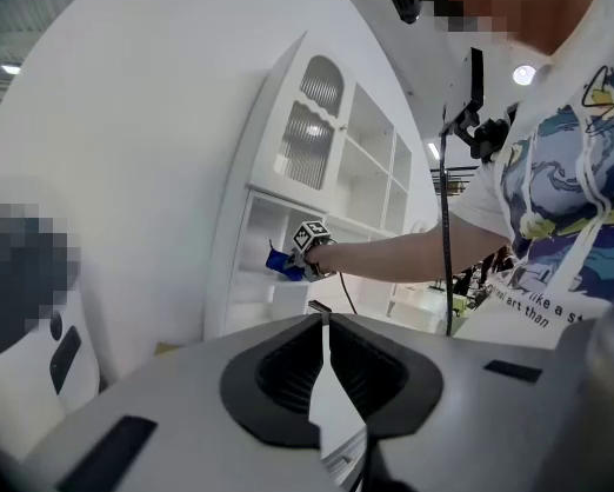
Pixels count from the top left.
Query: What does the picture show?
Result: A wide-angle view past a black gripper shows a person reaching an arm toward a white cabinet while holding a device with a marker cube.
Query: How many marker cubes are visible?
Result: There is one marker cube.
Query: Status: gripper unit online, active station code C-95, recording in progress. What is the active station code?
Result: C-95
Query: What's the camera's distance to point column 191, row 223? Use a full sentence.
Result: The camera's distance to point column 191, row 223 comes out to 53.4 centimetres.
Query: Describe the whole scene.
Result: A person in a white top with a colorful print reaches toward a tall white cabinet, with a cube bearing black-and-white markers at their hand and something blue beside it. The cabinet has open shelves and a door with ribbed glass panes. A grey surface and a black gripper fill the foreground.
